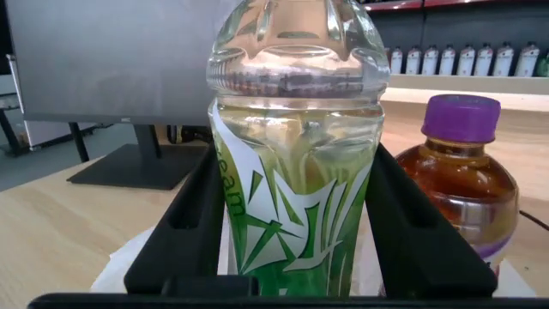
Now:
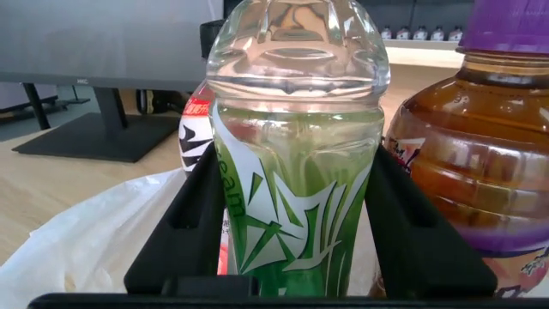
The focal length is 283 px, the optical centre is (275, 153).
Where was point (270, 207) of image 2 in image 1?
moved
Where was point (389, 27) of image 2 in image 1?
[400, 48]
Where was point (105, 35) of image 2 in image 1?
[146, 80]
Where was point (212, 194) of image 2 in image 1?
on the gripper
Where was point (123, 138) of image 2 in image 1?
[159, 167]
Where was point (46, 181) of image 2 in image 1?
[99, 208]
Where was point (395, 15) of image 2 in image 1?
[405, 35]
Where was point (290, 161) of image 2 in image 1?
moved
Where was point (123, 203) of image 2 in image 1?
hidden
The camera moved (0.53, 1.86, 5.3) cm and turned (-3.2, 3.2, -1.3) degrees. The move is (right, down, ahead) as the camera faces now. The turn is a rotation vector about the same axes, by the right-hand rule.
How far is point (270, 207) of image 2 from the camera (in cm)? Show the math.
Match in image 1: it moved, so can't triangulate
Depth by eye ≈ 9.1 cm
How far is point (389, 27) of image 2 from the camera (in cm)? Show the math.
Match in image 1: (400, 48)
Lens distortion: small
Corrected for the turn = (400, 48) rotated by (3.2, -3.2, 1.3) degrees = (387, 35)
Shift in y = 35 - 27 = 8 px, too small to triangulate
Depth by eye ≈ 176.0 cm
